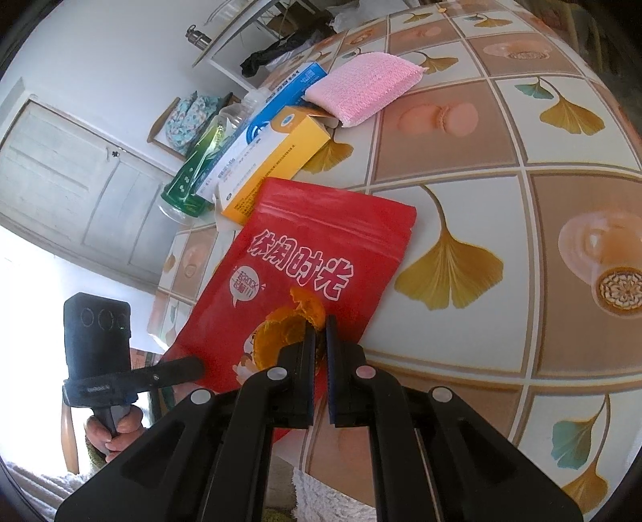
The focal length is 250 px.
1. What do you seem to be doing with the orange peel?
Picking it up or moving it
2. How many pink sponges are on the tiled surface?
One
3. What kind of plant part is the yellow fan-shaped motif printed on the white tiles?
Leaf
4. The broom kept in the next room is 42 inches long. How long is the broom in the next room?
42 inches
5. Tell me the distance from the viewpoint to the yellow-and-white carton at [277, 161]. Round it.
20 cm, roughly.
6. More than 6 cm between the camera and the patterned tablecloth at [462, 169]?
yes
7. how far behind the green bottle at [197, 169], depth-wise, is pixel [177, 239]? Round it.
9 cm more distance.
